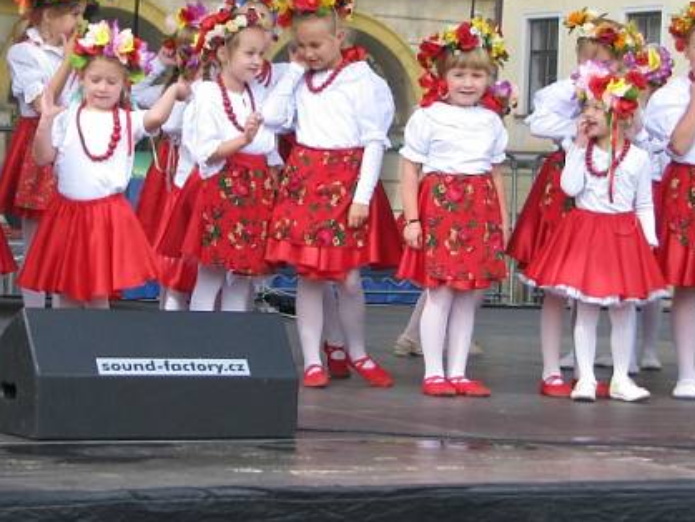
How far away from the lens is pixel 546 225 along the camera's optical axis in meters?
8.33

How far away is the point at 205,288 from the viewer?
26.2 ft

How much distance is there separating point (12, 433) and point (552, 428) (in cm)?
171

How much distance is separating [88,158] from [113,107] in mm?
221

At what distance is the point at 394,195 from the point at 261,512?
64.2 ft

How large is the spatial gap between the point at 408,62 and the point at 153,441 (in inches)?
764

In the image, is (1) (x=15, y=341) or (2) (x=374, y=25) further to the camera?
(2) (x=374, y=25)

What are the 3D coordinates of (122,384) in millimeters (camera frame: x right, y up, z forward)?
(-535, -294, 5374)

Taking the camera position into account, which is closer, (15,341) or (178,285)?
(15,341)

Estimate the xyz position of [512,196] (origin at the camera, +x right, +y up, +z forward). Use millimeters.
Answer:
(1293, 500, 17628)

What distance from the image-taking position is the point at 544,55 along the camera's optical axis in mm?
34745

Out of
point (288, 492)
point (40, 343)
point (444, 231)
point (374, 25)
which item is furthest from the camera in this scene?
point (374, 25)

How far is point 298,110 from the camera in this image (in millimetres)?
7765

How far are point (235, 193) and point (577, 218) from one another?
1.21m

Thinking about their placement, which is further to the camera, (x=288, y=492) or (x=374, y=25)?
(x=374, y=25)

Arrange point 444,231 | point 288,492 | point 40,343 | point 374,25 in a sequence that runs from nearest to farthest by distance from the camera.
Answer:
1. point 288,492
2. point 40,343
3. point 444,231
4. point 374,25

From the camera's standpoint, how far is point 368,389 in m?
7.70

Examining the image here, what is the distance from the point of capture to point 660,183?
8.09m

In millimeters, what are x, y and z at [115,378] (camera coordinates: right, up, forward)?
(-550, -278, 5374)

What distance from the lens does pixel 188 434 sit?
5.46 m

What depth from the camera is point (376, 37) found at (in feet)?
80.2

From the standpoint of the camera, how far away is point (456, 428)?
6.37m

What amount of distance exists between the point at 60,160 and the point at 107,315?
2228 mm
